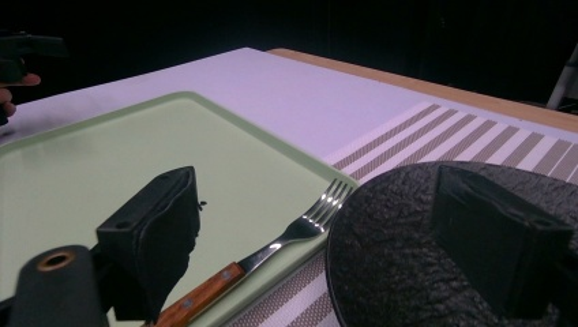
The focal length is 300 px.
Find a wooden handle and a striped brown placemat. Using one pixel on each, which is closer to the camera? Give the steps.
Wooden handle: pixel (194, 300), depth ≈ 17.8 cm
Striped brown placemat: pixel (436, 132), depth ≈ 33.7 cm
Compare the depths: 17.8 < 33.7
Closer to the camera: wooden handle
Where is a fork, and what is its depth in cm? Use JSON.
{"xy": [311, 222], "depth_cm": 23.1}
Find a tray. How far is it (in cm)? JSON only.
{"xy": [75, 169], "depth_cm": 32.6}
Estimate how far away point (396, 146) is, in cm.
32.1
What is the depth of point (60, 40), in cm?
39.9
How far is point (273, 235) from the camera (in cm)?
22.7
